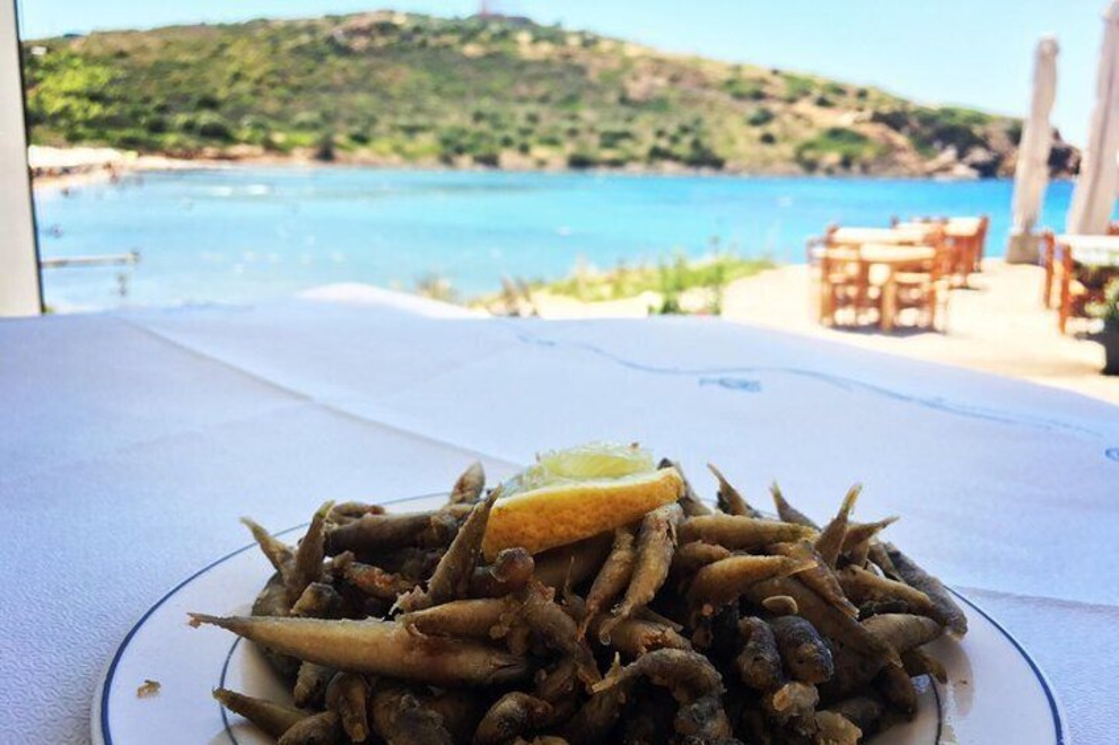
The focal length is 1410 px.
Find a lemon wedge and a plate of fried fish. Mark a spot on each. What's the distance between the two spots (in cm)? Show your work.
Lemon wedge: at (577, 496), depth ≈ 37.9 cm
Plate of fried fish: at (574, 628), depth ≈ 37.3 cm
Offset across the image ≈ 3.5 cm
Depth offset = 37.9 - 37.3 = 0.6 cm
Total distance = √(offset across the image² + depth offset²) = √(3.5² + 0.6²) = 3.6 cm
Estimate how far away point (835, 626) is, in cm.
37.7
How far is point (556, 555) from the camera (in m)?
0.38
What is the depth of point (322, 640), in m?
0.37
